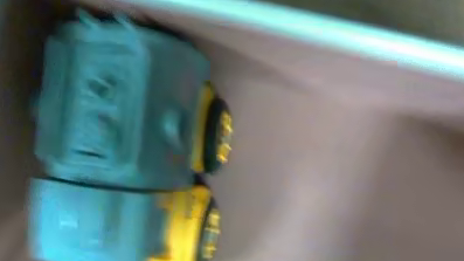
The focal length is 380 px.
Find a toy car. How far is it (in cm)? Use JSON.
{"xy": [134, 118], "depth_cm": 11.3}
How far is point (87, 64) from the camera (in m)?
0.109
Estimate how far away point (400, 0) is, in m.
0.177
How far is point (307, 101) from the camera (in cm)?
18.1
